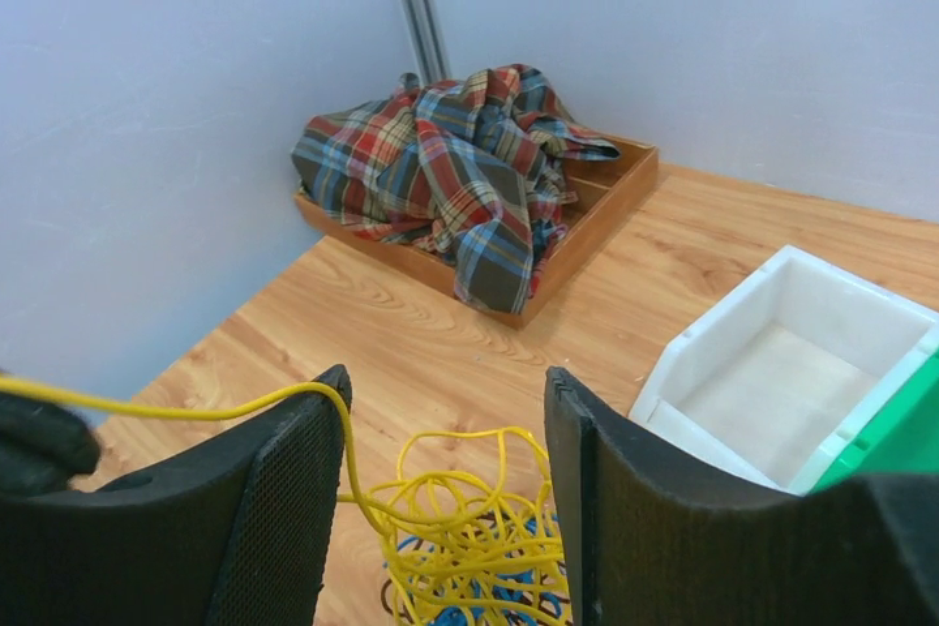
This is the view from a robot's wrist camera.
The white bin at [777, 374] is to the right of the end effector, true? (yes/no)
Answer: Yes.
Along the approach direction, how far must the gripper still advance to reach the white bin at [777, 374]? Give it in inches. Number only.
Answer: 6.7
